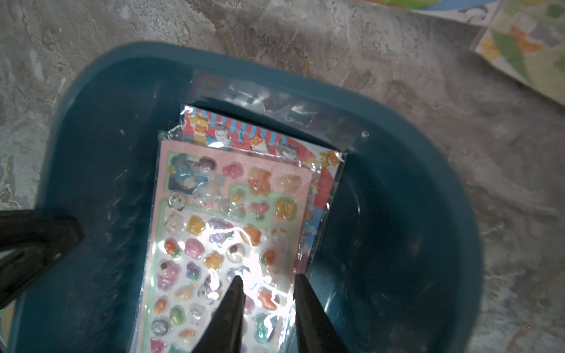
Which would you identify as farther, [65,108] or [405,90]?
[405,90]

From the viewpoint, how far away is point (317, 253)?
0.401 ft

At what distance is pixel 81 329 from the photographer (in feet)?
0.341

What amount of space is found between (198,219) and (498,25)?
0.584 feet

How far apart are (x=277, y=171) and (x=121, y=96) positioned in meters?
0.083

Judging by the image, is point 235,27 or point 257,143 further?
point 235,27

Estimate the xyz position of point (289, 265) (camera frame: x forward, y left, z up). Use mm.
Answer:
(119, -11, -51)

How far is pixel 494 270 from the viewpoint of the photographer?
104 mm

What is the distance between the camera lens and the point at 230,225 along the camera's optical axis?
12.3cm

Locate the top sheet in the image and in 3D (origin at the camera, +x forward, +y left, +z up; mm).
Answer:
[196, 226], at (99, 38, -24)

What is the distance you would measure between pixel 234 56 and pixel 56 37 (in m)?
0.182

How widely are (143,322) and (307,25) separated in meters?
0.187

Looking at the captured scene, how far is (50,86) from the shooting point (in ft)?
0.605

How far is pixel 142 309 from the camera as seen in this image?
0.104 m

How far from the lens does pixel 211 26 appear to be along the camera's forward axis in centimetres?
14.2

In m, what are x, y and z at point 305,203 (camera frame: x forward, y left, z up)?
(0.116, -0.020, -0.016)

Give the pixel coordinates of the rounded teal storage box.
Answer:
(397,244)

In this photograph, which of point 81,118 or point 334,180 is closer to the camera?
point 81,118

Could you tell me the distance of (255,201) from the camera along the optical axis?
0.120 m
